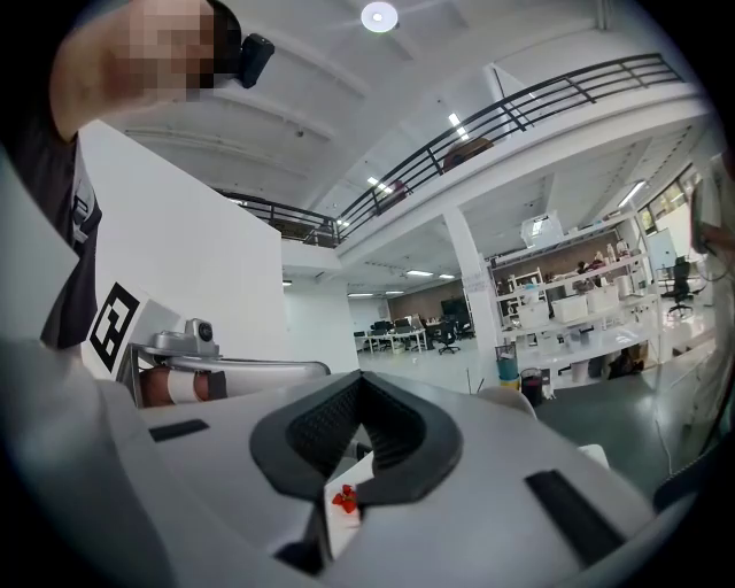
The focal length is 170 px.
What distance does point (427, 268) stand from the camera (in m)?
5.229

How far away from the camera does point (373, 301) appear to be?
20.701 feet

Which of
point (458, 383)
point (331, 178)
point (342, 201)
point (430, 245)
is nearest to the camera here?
point (458, 383)

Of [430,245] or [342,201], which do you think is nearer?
[430,245]

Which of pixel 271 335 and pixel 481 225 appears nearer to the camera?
pixel 271 335

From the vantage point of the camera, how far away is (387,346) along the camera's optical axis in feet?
20.857

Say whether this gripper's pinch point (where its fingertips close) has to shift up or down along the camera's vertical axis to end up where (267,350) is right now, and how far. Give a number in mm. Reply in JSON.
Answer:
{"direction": "down", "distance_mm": 353}

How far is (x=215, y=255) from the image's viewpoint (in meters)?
0.928

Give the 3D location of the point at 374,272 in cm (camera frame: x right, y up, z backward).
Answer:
(24.2, 49.2, -478.1)

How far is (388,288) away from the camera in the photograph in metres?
5.947

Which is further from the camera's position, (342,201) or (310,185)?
(342,201)

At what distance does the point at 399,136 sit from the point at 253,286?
5.356 metres

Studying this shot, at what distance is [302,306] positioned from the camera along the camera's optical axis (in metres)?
4.231

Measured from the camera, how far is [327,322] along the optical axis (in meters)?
4.602

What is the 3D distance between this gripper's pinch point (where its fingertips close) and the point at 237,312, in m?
1.186

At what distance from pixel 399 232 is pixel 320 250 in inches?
66.52

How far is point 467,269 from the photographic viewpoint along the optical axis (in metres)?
1.852

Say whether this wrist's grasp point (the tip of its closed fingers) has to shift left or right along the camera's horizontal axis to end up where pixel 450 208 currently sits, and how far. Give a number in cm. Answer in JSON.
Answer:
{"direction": "right", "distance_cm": 108.3}

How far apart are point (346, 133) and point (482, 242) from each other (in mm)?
4316

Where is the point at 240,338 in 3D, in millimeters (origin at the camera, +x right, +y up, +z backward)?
(-786, -300, -928)

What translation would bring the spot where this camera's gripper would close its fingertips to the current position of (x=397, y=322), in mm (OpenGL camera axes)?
(1105, -1048, -5787)

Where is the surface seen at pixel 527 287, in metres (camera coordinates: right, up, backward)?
(1.768, 0.030, -1.495)

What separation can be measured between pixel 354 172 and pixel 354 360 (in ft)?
18.970

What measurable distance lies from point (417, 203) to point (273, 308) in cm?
220.6

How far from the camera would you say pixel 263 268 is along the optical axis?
3.913 feet

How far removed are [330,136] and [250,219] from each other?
422.7 centimetres

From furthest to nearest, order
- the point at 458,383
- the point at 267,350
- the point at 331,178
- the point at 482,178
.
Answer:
the point at 331,178, the point at 458,383, the point at 482,178, the point at 267,350
